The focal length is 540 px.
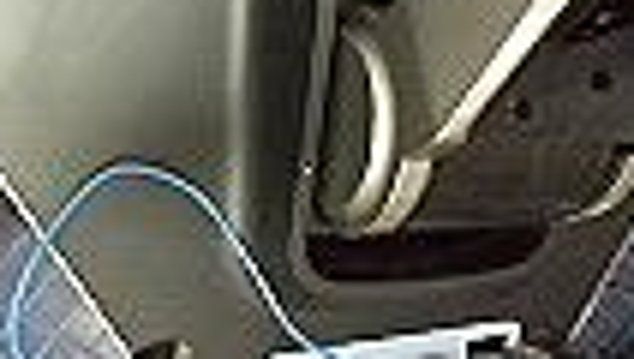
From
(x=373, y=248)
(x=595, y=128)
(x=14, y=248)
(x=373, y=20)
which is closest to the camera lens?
(x=595, y=128)

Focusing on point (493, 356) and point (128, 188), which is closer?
point (128, 188)

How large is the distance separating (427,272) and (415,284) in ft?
0.059

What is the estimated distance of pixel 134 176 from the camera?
0.291 meters

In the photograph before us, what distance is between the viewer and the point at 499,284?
0.429 metres

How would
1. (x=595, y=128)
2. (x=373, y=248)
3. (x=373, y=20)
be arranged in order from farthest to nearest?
(x=373, y=248) → (x=373, y=20) → (x=595, y=128)

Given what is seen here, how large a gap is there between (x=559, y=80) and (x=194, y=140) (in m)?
0.185

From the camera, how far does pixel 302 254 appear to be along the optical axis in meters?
0.319

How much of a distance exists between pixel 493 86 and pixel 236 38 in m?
0.145

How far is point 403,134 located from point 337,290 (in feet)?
0.404

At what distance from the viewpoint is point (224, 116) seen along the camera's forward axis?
1.007 ft

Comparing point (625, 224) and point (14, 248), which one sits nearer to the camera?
point (625, 224)

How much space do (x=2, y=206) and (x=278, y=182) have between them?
15.82 inches

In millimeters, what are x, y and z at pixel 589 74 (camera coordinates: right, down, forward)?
(101, -39, 211)

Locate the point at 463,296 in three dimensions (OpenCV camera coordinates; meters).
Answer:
(0.107, 0.086, 0.417)

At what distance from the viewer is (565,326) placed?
1.550 feet

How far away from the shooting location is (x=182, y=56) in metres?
0.291

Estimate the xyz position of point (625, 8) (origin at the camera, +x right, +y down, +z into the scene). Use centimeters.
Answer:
(12.1, -6.8, 22.3)

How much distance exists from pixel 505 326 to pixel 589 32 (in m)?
0.276

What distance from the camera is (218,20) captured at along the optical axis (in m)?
0.297

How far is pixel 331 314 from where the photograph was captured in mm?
369

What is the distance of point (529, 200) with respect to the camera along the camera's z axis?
309 millimetres

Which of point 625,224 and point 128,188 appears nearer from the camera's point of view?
point 128,188
